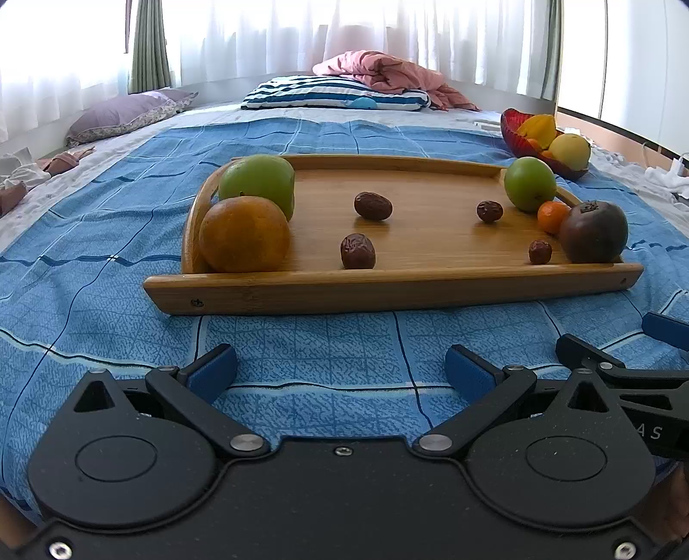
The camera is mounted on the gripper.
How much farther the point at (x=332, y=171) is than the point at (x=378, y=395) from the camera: 9.1 inches.
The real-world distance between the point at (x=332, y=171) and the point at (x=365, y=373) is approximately 10.9 inches.
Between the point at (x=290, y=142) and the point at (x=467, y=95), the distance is 60.1 inches.
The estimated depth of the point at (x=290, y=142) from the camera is 19.2 inches.
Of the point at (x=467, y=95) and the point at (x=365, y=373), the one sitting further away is the point at (x=467, y=95).
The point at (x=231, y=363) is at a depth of 5.3 inches.
